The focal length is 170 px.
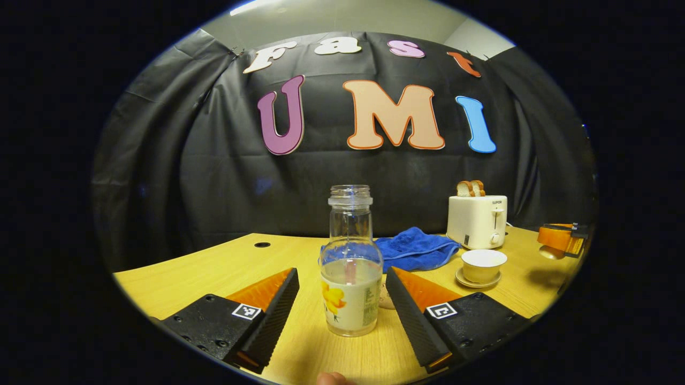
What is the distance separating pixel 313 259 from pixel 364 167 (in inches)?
14.40

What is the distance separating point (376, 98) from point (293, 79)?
375 mm

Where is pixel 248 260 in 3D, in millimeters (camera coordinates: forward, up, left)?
(395, -200, 258)

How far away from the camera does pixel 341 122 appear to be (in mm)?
548

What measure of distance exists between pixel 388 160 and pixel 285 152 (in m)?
0.371

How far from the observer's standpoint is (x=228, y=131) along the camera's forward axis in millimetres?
628

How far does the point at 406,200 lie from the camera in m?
0.558

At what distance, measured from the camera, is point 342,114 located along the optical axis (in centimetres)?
54.5

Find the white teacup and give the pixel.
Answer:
[483,264]

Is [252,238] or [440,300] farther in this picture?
[252,238]

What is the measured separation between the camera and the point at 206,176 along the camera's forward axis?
60.7 centimetres

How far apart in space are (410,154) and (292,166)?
0.422 metres

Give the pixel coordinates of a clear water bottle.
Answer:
(350, 267)

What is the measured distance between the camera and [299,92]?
552 mm

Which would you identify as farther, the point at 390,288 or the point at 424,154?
the point at 424,154

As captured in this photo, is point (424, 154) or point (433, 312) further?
point (424, 154)

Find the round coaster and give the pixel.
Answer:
(386, 297)

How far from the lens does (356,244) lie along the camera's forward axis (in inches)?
5.70

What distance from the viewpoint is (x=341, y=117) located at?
0.546m

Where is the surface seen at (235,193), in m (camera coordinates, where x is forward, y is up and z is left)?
(0.638, 0.017, 0.460)
